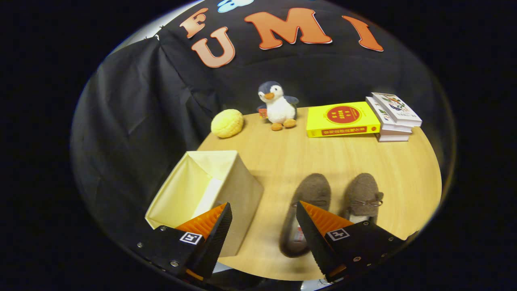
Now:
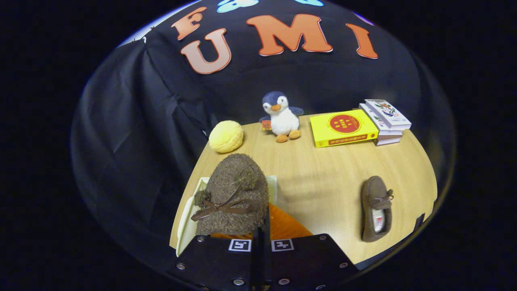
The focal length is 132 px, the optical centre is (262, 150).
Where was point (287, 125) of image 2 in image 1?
[282, 114]
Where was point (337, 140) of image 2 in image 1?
[331, 130]
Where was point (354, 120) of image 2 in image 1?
[354, 111]
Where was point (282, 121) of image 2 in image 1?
[276, 110]
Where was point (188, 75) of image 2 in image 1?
[201, 69]
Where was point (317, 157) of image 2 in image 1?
[308, 146]
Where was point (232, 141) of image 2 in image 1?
[230, 126]
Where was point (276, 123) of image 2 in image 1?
[271, 112]
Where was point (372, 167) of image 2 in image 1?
[368, 165]
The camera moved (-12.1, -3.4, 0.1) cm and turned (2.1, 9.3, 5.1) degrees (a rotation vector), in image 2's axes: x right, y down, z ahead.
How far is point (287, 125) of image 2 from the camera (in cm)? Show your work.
Match in image 1: (282, 114)
Lens distortion: too large to triangulate
Depth ≈ 51.9 cm
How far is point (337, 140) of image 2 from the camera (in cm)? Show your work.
Match in image 1: (331, 130)
Lens distortion: too large to triangulate
Depth ≈ 43.3 cm
